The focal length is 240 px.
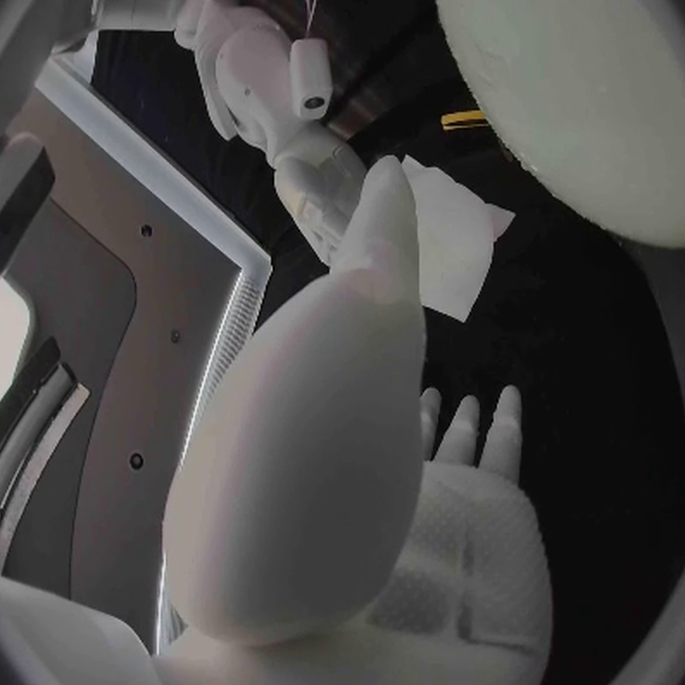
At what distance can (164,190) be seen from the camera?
1.139 meters

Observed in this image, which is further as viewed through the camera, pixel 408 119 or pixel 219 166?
pixel 219 166

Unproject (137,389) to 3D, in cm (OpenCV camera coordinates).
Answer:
(-108.5, 21.1, 95.3)

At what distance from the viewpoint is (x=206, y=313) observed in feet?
4.215

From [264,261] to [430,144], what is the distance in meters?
1.235

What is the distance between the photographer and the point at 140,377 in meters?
0.976

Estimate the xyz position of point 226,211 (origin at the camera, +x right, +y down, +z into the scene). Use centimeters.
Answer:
(-81.4, -73.3, 142.7)

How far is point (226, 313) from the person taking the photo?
1.378 metres

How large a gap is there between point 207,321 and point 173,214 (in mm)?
616

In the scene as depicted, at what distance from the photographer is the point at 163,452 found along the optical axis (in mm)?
1000

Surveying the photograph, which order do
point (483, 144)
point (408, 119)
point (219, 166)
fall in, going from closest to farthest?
point (483, 144) < point (408, 119) < point (219, 166)

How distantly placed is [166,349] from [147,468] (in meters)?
0.538

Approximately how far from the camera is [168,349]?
3.619 feet

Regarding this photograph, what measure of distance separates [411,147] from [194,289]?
1.352 meters

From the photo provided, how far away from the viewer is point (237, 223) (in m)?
1.478

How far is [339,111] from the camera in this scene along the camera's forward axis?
0.905 meters

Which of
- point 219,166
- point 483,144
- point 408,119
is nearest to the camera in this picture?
point 483,144

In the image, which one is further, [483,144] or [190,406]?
[190,406]

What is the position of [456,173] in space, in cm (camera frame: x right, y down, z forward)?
(41.1, -48.1, 69.8)

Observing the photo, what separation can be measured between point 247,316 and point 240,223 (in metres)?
0.554

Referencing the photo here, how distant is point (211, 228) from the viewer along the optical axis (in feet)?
4.418

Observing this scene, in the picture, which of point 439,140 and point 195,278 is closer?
point 439,140

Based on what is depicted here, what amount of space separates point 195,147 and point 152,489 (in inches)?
63.98
